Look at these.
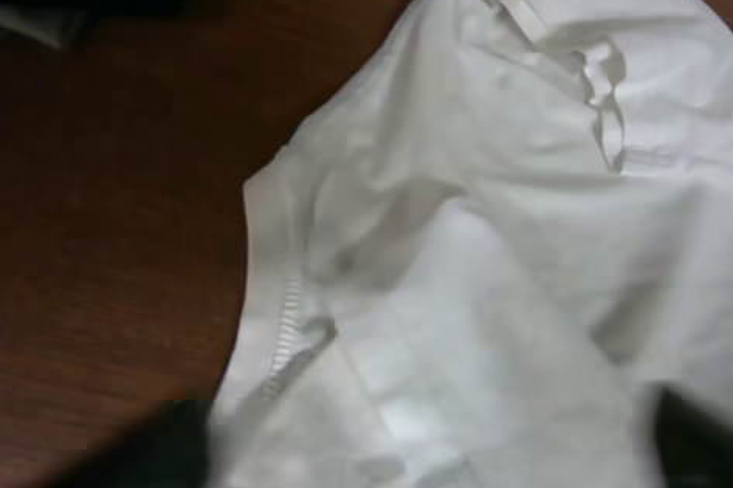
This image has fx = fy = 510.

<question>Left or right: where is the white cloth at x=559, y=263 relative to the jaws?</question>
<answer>Right, that's it.</answer>
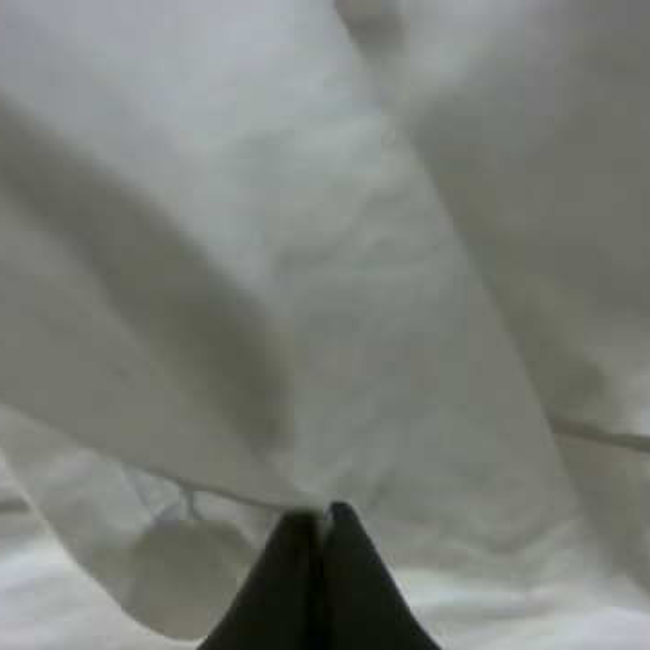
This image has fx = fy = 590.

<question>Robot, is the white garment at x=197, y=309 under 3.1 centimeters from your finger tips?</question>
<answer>nope</answer>
